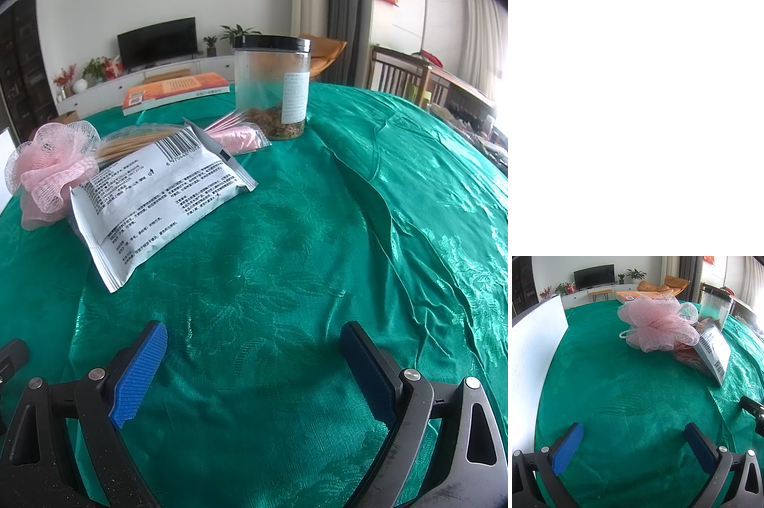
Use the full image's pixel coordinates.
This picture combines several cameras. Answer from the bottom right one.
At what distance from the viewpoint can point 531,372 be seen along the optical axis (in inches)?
4.38

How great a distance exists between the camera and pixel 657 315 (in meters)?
0.126

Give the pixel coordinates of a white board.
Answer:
[515, 364]

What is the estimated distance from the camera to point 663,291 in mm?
1367

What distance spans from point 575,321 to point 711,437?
0.383 metres

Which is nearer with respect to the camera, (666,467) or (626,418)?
(666,467)

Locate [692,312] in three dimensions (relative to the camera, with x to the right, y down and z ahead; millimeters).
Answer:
(78, -98, 134)

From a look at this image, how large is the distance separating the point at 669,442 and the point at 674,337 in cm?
11.5

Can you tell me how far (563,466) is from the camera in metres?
0.056

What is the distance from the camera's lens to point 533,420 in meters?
0.097

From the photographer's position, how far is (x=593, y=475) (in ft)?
0.249

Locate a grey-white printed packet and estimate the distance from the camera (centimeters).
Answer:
(712, 349), 14.7 centimeters

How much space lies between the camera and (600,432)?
0.104m

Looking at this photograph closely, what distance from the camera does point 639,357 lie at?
172mm

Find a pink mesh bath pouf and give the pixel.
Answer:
(659, 323)

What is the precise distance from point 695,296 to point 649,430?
8.999ft

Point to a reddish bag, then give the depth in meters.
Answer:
(690, 357), 0.161 meters

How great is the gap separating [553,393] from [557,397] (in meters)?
0.011

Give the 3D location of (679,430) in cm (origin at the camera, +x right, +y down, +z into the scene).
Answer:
(4.2, 4.8, 10.8)

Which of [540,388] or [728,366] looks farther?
[728,366]

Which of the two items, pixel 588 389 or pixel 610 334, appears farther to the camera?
pixel 610 334
